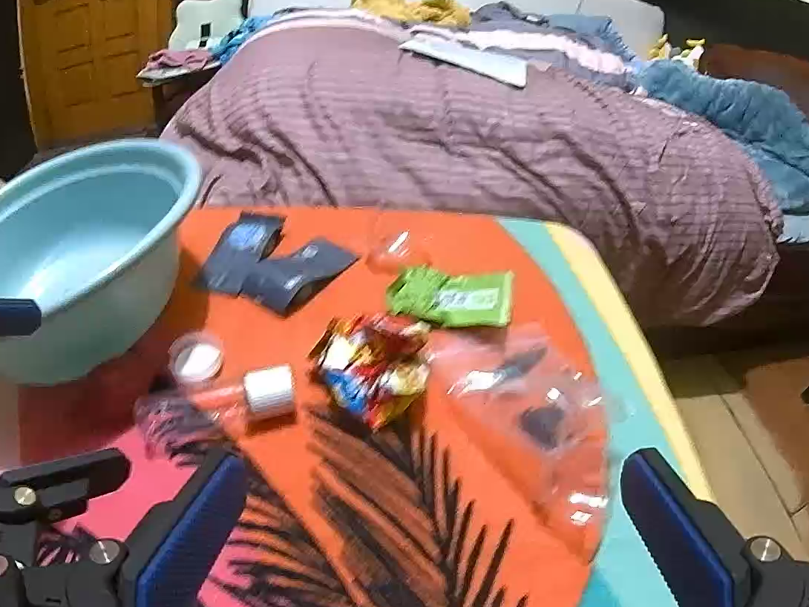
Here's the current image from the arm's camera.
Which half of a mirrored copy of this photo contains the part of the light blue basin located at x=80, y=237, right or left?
Right.

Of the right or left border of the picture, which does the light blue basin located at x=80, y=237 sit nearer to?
Left.

